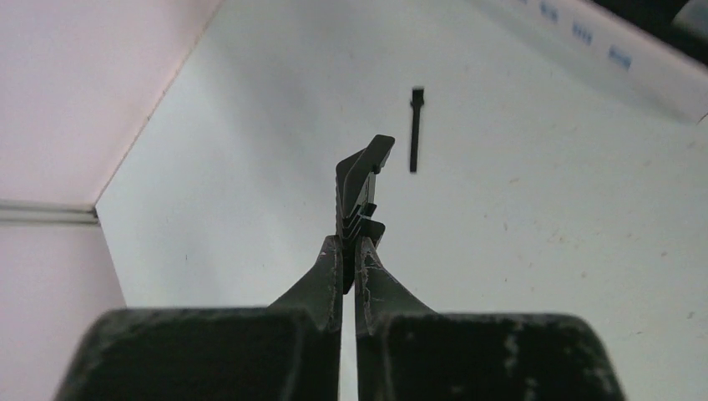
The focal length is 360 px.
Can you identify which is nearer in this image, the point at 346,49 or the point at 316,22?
the point at 346,49

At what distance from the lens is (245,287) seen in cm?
43.4

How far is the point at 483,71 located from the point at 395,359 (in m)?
0.320

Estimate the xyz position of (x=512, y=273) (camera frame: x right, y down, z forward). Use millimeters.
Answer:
(122, 57, 281)

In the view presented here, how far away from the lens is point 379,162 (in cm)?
14.4

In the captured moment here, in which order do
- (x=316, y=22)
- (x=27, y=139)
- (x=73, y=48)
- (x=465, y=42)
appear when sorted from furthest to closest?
(x=27, y=139), (x=73, y=48), (x=316, y=22), (x=465, y=42)

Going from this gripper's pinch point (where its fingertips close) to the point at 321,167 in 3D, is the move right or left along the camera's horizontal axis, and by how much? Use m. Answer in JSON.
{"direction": "left", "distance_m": 0.036}

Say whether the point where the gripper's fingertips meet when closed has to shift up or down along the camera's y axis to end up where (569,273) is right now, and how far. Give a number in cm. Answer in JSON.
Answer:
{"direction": "down", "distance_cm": 3.4}

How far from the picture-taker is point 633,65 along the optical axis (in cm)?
22.5

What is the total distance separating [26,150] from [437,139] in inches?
24.10

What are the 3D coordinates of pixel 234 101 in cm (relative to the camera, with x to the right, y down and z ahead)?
(-16.3, -13.2, 47.7)

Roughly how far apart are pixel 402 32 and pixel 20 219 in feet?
2.268

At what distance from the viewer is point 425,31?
1.114 feet

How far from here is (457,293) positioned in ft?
0.989

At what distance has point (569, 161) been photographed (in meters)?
0.267

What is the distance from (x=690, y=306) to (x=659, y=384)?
5.5cm

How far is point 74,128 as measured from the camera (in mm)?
553

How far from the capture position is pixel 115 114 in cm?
57.3

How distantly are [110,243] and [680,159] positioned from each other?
750 millimetres

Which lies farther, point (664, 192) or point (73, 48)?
point (73, 48)

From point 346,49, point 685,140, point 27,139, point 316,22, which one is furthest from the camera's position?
point 27,139

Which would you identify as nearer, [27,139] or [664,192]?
[664,192]

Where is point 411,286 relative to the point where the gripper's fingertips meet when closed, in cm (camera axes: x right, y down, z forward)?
(5.1, 5.8, 17.4)

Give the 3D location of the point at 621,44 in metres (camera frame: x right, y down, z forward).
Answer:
(0.160, -0.094, 0.214)

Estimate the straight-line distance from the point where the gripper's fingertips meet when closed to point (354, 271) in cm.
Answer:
4.7

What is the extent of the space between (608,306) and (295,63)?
38.4cm

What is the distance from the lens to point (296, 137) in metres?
0.412
